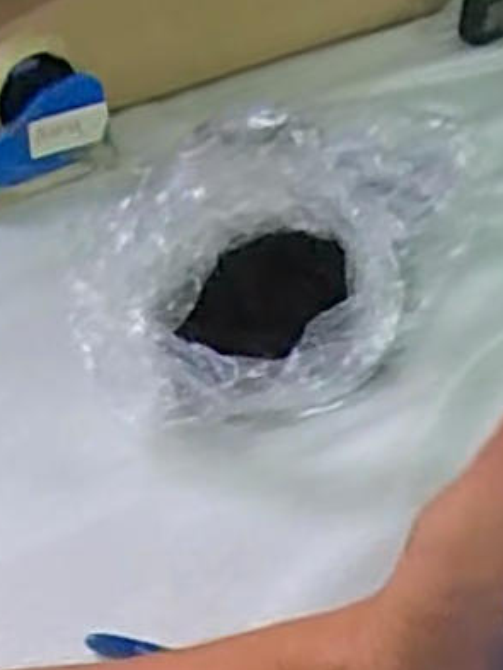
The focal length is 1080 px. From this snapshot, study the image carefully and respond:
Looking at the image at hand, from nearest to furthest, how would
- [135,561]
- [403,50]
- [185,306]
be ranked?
[135,561] < [185,306] < [403,50]

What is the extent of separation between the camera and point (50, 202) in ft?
2.837

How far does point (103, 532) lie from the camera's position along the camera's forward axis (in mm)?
595

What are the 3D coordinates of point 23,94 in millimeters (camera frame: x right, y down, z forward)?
(-180, -189, 854)

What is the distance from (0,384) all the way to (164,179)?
164mm

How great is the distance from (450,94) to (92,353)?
1.842 feet

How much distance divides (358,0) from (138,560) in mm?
707

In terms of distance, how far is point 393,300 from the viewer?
2.074ft

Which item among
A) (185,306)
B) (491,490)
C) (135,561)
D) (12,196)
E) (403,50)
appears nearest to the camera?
(491,490)

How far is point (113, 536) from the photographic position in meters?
0.596

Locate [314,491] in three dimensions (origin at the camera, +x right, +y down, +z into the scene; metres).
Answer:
(0.037, 0.092, 0.632)

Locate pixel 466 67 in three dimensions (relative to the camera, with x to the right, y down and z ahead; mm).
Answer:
(208, -260, 1102)

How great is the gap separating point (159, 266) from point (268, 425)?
12.8cm

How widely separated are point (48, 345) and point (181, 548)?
172 mm

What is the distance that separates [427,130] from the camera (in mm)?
834

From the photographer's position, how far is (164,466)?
2.065 ft

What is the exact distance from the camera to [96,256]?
26.07 inches

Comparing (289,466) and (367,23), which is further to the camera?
(367,23)

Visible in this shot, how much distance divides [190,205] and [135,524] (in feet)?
0.670

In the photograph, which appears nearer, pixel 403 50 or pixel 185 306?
pixel 185 306

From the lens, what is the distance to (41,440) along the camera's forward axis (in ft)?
2.052

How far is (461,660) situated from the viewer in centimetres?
21.6

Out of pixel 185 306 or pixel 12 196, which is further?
pixel 12 196
